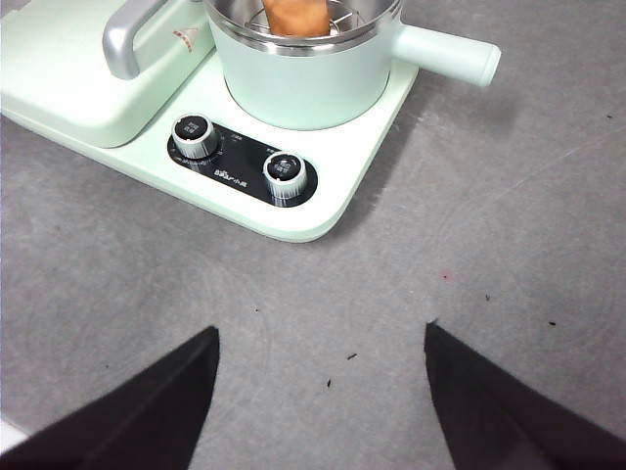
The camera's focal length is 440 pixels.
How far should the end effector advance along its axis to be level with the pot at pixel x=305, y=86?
25.1 cm or so.

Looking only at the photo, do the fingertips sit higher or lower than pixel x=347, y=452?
In the photo, the fingertips appear higher than pixel x=347, y=452.

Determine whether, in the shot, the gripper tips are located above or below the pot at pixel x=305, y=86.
The gripper tips appear below the pot at pixel x=305, y=86 in the shot.

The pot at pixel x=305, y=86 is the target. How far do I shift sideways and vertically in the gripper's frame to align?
The in-plane displacement from the gripper axis to the pot at pixel x=305, y=86 amounts to 1.2 cm left and 5.5 cm up.

